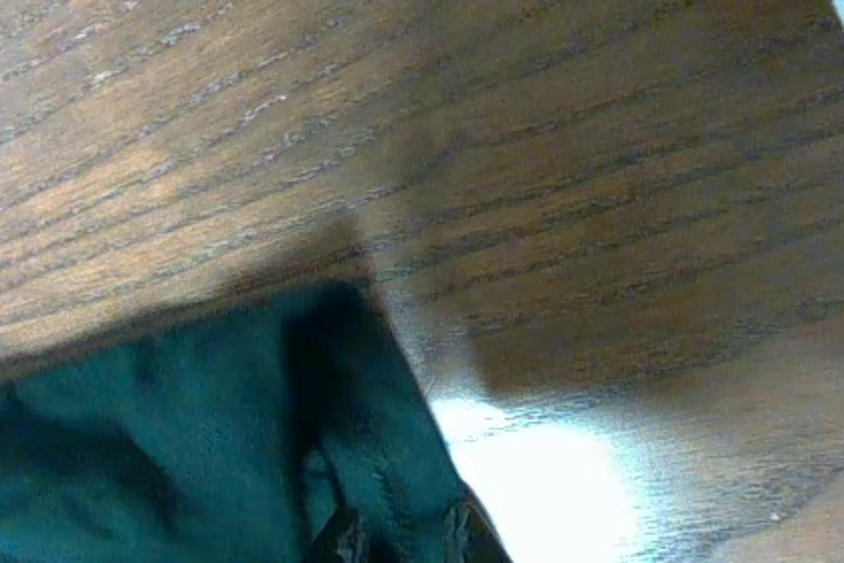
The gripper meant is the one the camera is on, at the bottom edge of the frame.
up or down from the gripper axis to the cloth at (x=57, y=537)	down
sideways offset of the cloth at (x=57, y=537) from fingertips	7.6 centimeters to the left
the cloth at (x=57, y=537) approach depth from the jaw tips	3.8 centimeters
